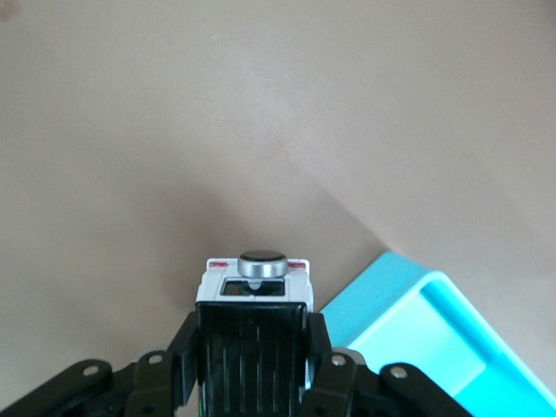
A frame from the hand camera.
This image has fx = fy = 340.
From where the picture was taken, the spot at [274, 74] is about 0.347 meters away.
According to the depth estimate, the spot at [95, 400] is 0.101 meters from the camera.
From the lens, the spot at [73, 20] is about 0.319 meters away.
